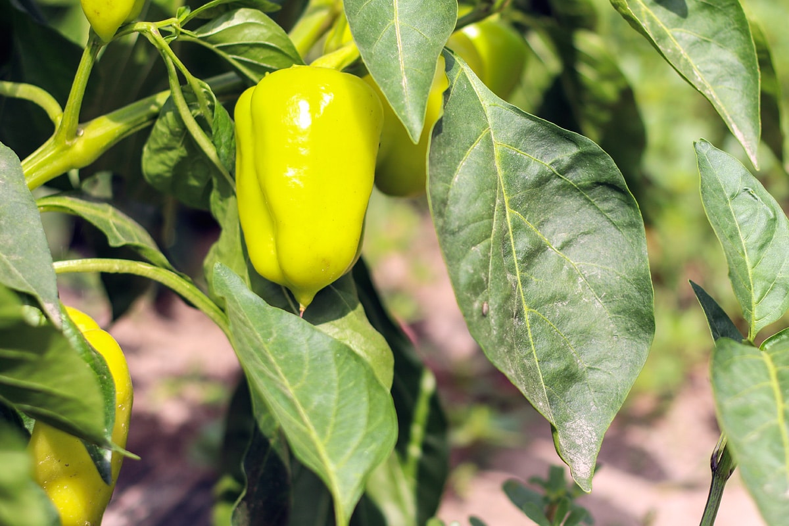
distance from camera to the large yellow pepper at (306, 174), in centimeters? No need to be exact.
39 centimeters.

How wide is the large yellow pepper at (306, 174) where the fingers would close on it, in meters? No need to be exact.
0.05 meters.

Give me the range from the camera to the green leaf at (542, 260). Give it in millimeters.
391 millimeters.

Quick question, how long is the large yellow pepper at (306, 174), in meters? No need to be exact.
0.09 meters.

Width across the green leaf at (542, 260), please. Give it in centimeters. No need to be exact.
7 centimeters.

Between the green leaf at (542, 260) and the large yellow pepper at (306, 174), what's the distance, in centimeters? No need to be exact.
9 centimeters.

